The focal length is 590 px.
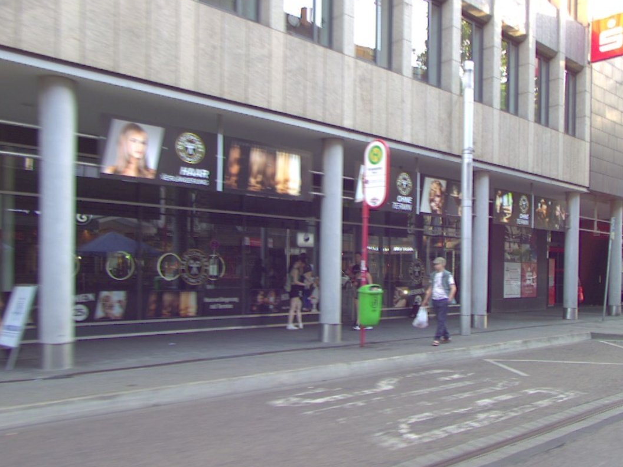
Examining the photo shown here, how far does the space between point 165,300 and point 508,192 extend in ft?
30.2

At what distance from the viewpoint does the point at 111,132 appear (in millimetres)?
8483

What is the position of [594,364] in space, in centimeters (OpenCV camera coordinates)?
(474, 211, 963)

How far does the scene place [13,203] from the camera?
35.2 feet

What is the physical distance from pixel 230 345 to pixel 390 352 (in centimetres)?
282

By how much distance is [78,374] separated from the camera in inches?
295

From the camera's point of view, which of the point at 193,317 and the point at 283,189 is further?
the point at 193,317

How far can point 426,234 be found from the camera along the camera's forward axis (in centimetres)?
2225

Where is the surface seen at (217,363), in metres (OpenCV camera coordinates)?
(-1.35, 1.79, 8.30)

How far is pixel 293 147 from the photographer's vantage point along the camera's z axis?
41.7 feet

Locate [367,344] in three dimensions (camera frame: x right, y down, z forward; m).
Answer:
(1.03, 1.97, 10.67)

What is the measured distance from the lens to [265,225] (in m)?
18.8

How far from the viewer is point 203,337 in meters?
11.3

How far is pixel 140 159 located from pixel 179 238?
424 inches

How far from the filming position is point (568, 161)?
1698 centimetres

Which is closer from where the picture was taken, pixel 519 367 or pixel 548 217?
pixel 519 367

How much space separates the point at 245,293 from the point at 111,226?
638 centimetres

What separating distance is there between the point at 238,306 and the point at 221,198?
454cm

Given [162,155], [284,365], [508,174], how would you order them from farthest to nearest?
[508,174] > [162,155] > [284,365]

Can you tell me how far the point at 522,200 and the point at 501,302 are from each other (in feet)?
18.1

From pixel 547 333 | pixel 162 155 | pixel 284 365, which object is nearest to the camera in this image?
pixel 284 365

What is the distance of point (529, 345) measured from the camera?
38.1ft
